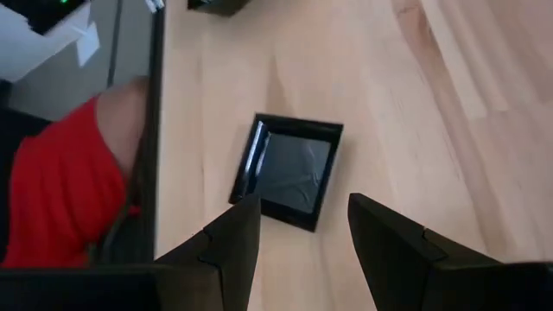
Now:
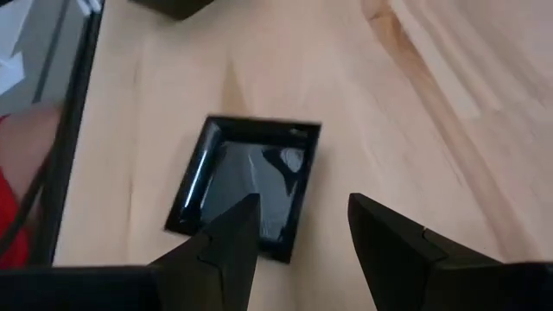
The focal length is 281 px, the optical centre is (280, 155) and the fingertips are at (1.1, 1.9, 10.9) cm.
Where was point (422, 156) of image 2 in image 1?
[427, 151]
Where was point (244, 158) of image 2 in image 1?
[285, 148]
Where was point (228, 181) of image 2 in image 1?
[273, 167]
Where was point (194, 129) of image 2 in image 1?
[246, 119]
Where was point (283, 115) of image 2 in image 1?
[316, 112]
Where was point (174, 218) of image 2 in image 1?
[235, 195]
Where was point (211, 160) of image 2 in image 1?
[260, 150]
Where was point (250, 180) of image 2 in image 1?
[289, 165]
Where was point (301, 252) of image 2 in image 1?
[325, 224]
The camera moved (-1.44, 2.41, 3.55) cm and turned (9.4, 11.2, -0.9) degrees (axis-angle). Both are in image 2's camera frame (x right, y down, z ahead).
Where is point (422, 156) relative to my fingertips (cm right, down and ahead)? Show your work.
In image 1: (427, 151)
Lens distortion: small
Corrected for the turn = (427, 151) rotated by (-9.4, -11.2, 0.9) degrees = (364, 198)
Parallax in x = 364 - 422 = -58 px
Pixels from centre = 364 - 280 = 84 px
Depth = (focal length * move right - pixels from centre * move ahead) / parallax = (281 * (-1.44) - 84 * 3.55) / (-58) = (-404.64 - 298.2) / (-58) = -702.84 / (-58) = 12.1 cm
Right of the camera = (x - centre x) * depth / focal length = (422 - 280) * 12.1 / 281 = 6.1 cm
Down from the camera = (y - centre y) * depth / focal length = (156 - 155) * 12.1 / 281 = 0.0 cm
Offset = (right, down, depth) - fingertips = (6.1, 0.0, 12.1) - (1.1, 1.9, 10.9) = (5.0, -1.9, 1.2) cm
Between the fingers? no
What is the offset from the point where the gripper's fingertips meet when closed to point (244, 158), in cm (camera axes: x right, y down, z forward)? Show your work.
In image 1: (285, 148)
Lens distortion: small
Corrected for the turn = (285, 148) rotated by (-9.4, -11.2, 0.9) degrees = (229, 194)
Parallax in y = 194 - 158 = 36 px
Pixels from centre = 194 - 155 = 39 px
Depth = (focal length * move down - pixels from centre * move ahead) / parallax = (281 * 2.41 - 39 * 3.55) / 36 = (677.21 - 138.45) / 36 = 538.76 / 36 = 15.0 cm
Right of the camera = (x - centre x) * depth / focal length = (244 - 280) * 15.0 / 281 = -1.9 cm
Down from the camera = (y - centre y) * depth / focal length = (158 - 155) * 15.0 / 281 = 0.2 cm
Offset = (right, down, depth) - fingertips = (-1.9, 0.2, 15.0) - (1.1, 1.9, 10.9) = (-3.0, -1.7, 4.1) cm
Between the fingers? no
